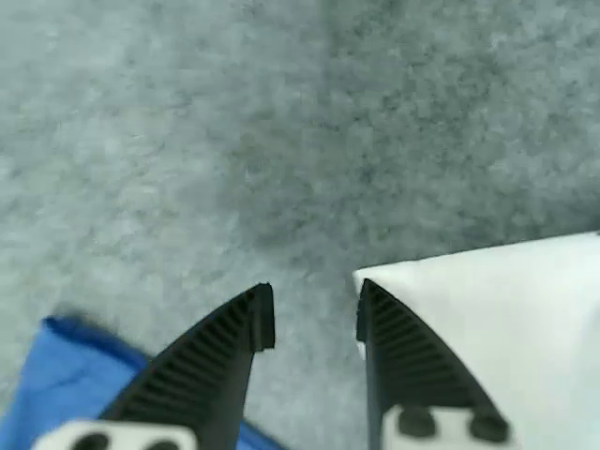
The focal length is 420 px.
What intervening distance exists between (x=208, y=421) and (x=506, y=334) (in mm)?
88

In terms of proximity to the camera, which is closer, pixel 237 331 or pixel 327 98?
pixel 237 331

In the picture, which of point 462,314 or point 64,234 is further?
point 64,234

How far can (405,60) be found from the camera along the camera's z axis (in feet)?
0.414

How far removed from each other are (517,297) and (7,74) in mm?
177

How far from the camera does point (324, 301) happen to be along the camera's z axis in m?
0.138

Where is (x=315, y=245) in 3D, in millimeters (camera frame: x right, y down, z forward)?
(5, 6, 136)

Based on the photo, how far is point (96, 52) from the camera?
13.8cm

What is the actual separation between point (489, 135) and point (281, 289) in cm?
7.9

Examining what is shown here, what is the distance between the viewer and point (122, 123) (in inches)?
5.48

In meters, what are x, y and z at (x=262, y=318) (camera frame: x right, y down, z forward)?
(-0.010, 0.025, 0.116)

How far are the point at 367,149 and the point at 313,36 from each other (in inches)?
1.49

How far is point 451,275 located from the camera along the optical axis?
0.125 metres

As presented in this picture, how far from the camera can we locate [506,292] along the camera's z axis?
12.2cm

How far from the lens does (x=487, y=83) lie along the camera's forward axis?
12.4 cm

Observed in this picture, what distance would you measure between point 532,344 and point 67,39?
0.172 metres

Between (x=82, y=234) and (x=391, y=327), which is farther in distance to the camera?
(x=82, y=234)

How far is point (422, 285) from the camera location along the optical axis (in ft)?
0.417

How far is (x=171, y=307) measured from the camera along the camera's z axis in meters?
0.145

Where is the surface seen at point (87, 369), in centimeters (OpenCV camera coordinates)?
(-7.1, 4.9, 14.3)
